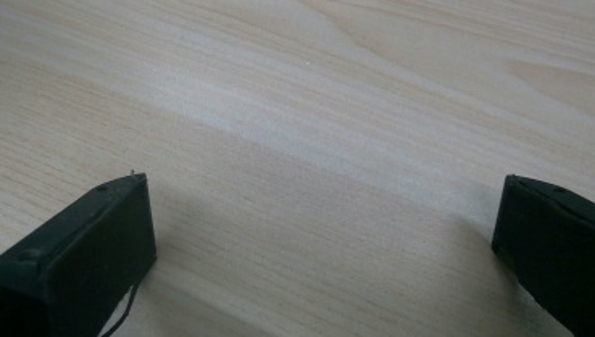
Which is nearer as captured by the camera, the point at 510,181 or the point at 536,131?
the point at 510,181

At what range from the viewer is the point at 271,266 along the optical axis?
0.317 feet

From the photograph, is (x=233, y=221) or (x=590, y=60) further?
(x=590, y=60)

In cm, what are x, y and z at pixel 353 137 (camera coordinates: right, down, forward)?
(1.8, -1.0, 11.5)

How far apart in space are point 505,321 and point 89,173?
0.414 ft

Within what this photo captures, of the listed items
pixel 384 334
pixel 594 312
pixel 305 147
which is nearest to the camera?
pixel 594 312

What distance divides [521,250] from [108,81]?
0.136 meters

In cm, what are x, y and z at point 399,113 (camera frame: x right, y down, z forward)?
(3.4, -1.9, 11.9)

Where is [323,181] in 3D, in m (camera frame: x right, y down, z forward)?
(0.008, 0.004, 0.108)

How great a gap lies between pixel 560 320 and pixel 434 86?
0.080 meters

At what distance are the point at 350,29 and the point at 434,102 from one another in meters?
0.044

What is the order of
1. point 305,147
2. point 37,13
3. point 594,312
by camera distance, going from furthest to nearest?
1. point 37,13
2. point 305,147
3. point 594,312

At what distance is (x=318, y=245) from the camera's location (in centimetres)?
9.9

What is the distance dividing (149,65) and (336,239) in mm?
93

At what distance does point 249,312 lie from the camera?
92mm

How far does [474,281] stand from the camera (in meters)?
0.095

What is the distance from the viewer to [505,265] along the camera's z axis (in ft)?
0.318

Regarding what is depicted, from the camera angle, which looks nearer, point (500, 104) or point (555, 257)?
point (555, 257)

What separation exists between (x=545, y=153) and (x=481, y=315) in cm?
5.7

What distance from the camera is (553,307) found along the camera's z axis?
0.233 feet

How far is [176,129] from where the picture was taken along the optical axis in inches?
4.56

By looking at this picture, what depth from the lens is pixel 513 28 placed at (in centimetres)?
13.6

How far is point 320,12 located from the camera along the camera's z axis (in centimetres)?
14.0
